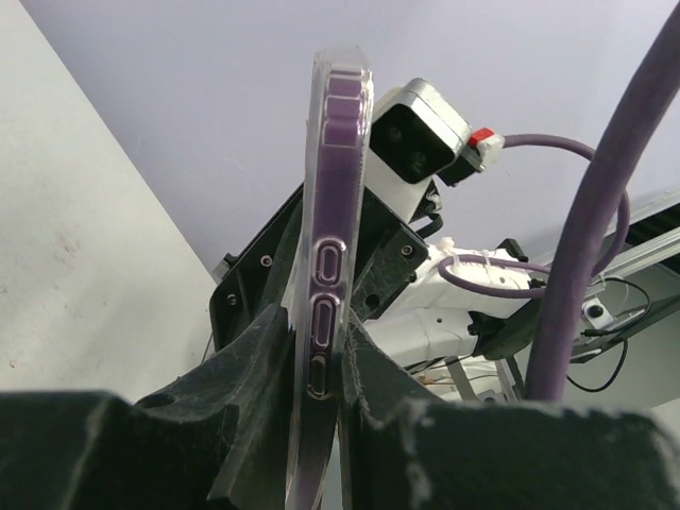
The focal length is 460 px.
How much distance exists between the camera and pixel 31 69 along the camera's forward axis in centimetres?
54.2

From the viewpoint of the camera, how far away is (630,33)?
0.768 metres

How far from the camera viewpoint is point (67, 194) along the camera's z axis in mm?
496

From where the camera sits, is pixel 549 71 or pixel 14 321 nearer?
pixel 14 321

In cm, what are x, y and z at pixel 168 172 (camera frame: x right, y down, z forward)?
(-27.9, -13.4, 74.1)

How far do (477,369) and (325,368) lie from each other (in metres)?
0.862

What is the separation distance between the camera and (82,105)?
24.36 inches

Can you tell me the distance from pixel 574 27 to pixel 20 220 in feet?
2.697

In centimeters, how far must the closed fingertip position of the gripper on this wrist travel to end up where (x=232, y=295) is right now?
11.3

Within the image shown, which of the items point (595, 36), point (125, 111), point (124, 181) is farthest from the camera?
point (595, 36)

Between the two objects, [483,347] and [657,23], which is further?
[657,23]

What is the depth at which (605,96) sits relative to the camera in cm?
80.0

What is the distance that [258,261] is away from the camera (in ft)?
0.818

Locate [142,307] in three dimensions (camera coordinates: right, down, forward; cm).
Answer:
(-23.3, 6.2, 53.4)

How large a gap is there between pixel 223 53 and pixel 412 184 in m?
0.542

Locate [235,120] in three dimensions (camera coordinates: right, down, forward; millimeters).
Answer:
(-166, -212, 724)

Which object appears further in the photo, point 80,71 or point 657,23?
point 657,23

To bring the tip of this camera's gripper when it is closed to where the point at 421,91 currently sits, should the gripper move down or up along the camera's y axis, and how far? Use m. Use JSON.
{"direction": "up", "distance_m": 0.099}

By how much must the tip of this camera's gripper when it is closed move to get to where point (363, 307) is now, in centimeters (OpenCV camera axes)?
(2.1, 0.8, 8.9)

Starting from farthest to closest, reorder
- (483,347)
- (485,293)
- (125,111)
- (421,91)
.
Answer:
(125,111) → (483,347) → (485,293) → (421,91)

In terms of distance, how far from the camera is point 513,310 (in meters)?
0.512

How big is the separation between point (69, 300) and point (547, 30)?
78.1cm

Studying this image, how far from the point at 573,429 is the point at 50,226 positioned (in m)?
0.516

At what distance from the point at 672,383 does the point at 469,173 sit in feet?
10.208

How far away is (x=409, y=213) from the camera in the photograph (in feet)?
0.895

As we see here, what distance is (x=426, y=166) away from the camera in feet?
0.809

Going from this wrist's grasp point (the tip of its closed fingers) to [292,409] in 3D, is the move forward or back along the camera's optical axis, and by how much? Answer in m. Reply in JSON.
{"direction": "back", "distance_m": 0.043}
